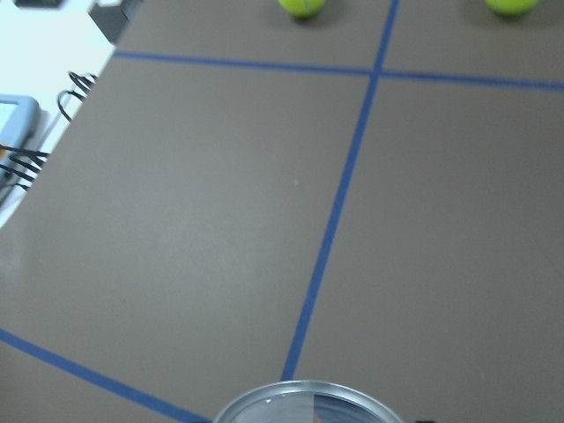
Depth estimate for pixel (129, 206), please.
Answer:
Approx. 0.476 m
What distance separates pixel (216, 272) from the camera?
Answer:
Approx. 0.410 m
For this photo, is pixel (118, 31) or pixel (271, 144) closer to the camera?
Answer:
Pixel (271, 144)
